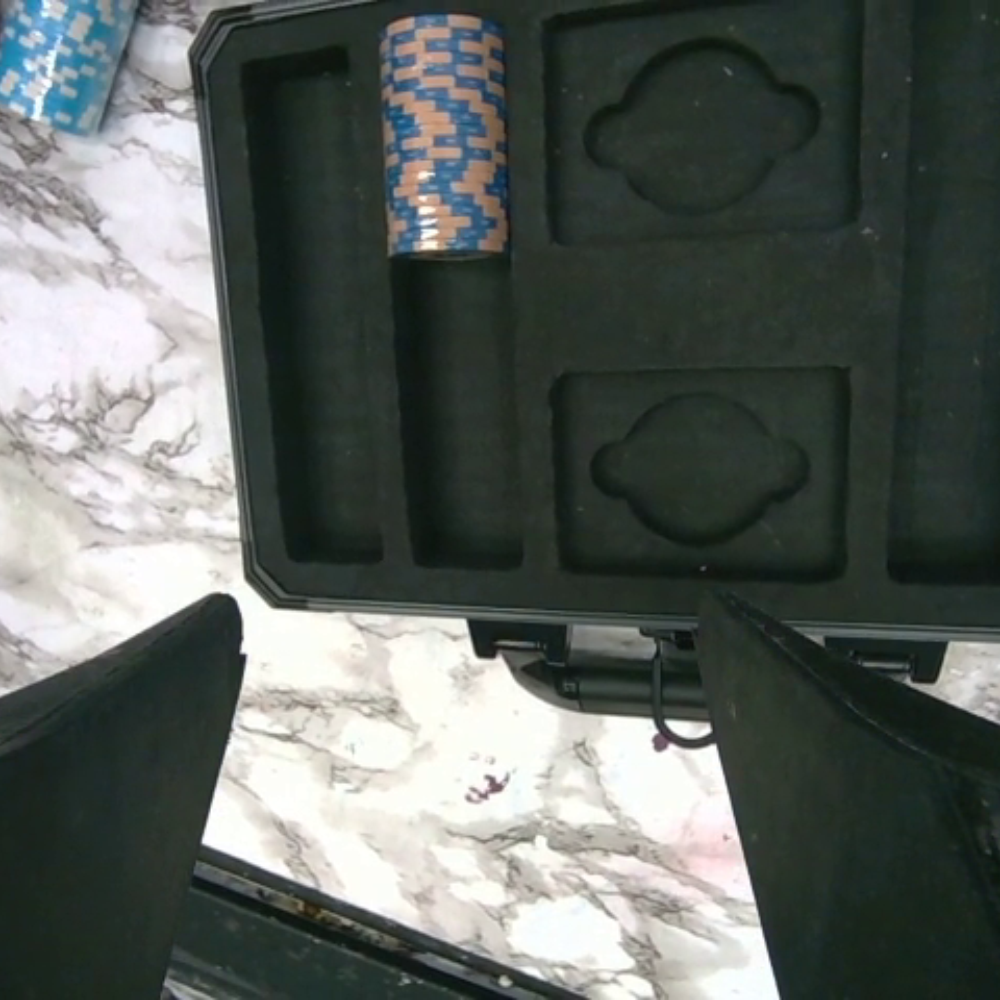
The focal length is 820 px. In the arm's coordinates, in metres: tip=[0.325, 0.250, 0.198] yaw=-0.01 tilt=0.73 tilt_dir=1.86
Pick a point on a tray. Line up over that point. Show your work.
Tray: pixel (807, 348)
Going straight down, the gripper lands at: (587, 492)
Offset right in the picture: about 0.068 m
Offset up in the picture: about 0.047 m
Picture right, in the arm's axes = (cos(yaw), sin(yaw)) = (cos(-0.01), sin(-0.01)) = (1.000, -0.010)
Picture up, in the arm's axes = (-sin(yaw), cos(yaw)) = (0.010, 1.000)
Move = offset right * picture right + offset up * picture up = 0.068 * (1.000, -0.010) + 0.047 * (0.010, 1.000) = (0.068, 0.046) m
Goal = tip + move = (0.325, 0.250) + (0.068, 0.046) = (0.393, 0.296) m
Distance to move = sqrt(0.068^2 + 0.046^2) = 0.082 m
Lined up already (within 0.02 m)? 0.082 >= 0.02, so no
